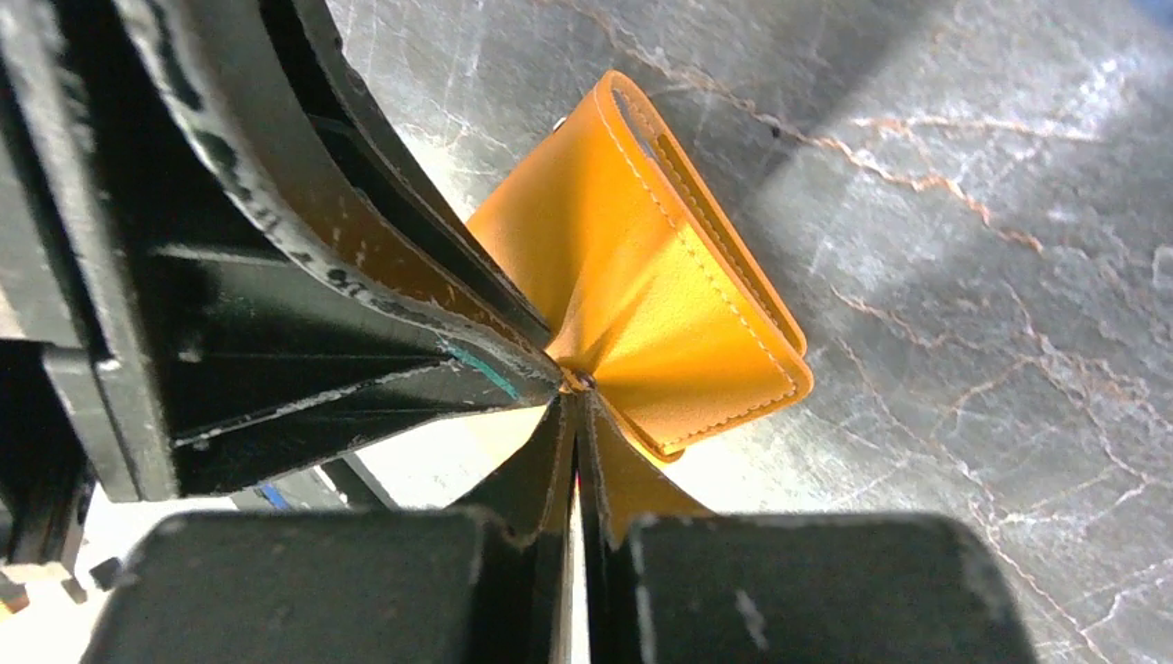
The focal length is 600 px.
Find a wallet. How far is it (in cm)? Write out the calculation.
Location: (601, 224)
Opposite edges: (543, 141), (730, 427)
Apparent span = sqrt((730 - 543)**2 + (427 - 141)**2) = 342 px
Real span ~ 7.5 cm
Distance = focal length * real span / apparent span = 600 * 7.5 / 342 = 13.2 cm
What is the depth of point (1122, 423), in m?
0.105
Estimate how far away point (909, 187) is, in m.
0.109
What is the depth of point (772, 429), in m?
0.144
